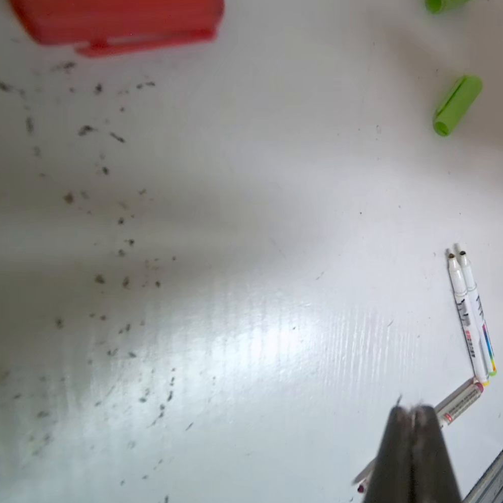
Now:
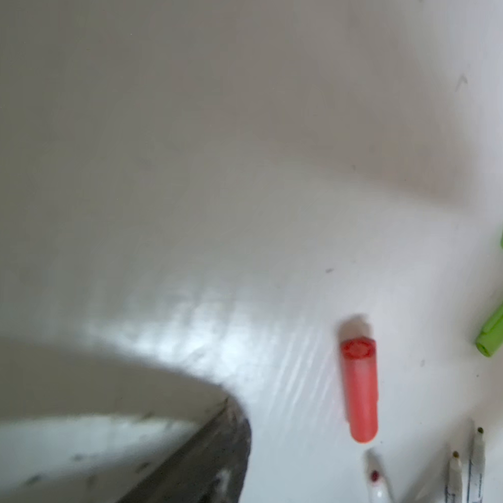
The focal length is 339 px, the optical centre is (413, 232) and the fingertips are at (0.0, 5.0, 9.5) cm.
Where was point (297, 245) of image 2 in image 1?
out of view
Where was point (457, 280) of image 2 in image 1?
[387, 32]
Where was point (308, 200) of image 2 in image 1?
out of view
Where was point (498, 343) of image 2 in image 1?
[456, 120]
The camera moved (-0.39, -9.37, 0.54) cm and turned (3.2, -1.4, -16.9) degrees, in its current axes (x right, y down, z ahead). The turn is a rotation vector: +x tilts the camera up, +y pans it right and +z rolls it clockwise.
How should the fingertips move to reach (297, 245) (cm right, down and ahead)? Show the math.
Same point in image 1: out of view, so can't triangulate
Estimated depth: about 9.0 cm
Right of the camera = (x - centre x) * depth / focal length = (297 - 413) * 9.0 / 339 = -3.1 cm
Down from the camera = (y - centre y) * depth / focal length = (245 - 232) * 9.0 / 339 = 0.3 cm
Offset = (right, down, depth) - fingertips = (-3.1, 0.3, 9.0) - (0.0, 5.0, 9.5) = (-3.1, -4.7, -0.5) cm
Between the fingers? no
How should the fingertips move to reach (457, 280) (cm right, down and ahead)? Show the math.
Same point in image 1: (387, 32)
Lens distortion: small
Without the rotation = (387, 32) rotated by (-3.2, 1.4, 16.9) degrees = (451, 59)
Shift in y = 59 - 280 = -221 px
Pixels from centre = 59 - 232 = -173 px
Depth = (focal length * move down - pixels from centre * move ahead) / shift = (339 * (-9.37) - (-173) * 0.54) / (-221) = (-3176.43 - (-93.42)) / (-221) = -3083.01 / (-221) = 14.0 cm
Right of the camera: about 1.8 cm
Down from the camera: about 1.8 cm
Offset = (right, down, depth) - fingertips = (1.8, 1.8, 14.0) - (0.0, 5.0, 9.5) = (1.8, -3.2, 4.5) cm
Between the fingers? no
